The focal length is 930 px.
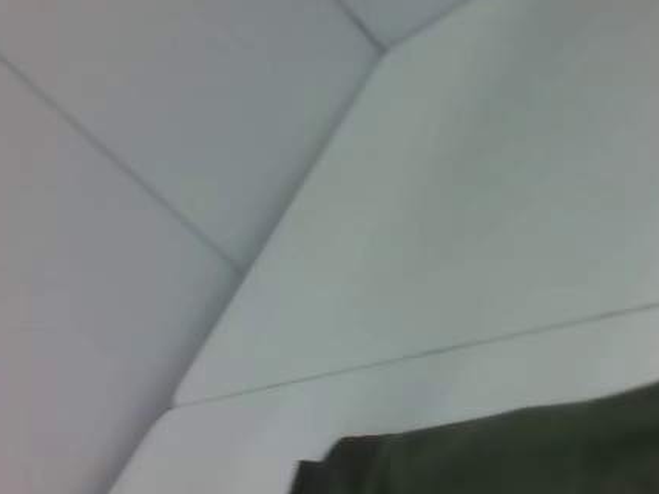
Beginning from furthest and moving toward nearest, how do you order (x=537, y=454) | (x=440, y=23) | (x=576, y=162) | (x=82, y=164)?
(x=440, y=23) → (x=82, y=164) → (x=576, y=162) → (x=537, y=454)

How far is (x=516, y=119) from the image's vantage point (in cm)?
82.3

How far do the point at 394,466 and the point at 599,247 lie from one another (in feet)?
0.626

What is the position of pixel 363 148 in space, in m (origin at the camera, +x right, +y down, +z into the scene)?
(0.039, -0.114, 1.081)

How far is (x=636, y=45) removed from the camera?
0.751 metres

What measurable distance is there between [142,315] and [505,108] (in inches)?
17.81

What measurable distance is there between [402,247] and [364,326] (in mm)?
88

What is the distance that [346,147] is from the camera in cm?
113.6

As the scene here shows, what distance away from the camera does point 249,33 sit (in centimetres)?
114.7

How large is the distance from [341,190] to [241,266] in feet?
0.540

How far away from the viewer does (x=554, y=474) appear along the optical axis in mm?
478

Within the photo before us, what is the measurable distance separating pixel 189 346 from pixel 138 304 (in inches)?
2.97

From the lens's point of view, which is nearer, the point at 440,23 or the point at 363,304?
the point at 363,304

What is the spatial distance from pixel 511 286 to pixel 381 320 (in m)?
0.144

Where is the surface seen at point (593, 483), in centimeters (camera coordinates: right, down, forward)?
(12.8, 11.5, 45.3)

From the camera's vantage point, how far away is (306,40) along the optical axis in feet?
3.929

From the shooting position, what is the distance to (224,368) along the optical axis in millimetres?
937

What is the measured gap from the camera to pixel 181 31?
109.2cm

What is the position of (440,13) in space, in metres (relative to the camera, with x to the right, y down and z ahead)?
(0.142, -0.298, 1.186)

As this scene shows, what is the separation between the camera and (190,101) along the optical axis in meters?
1.092

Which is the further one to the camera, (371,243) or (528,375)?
(371,243)

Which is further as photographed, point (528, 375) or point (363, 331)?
point (363, 331)

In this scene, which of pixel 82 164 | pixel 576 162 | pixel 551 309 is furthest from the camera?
pixel 82 164
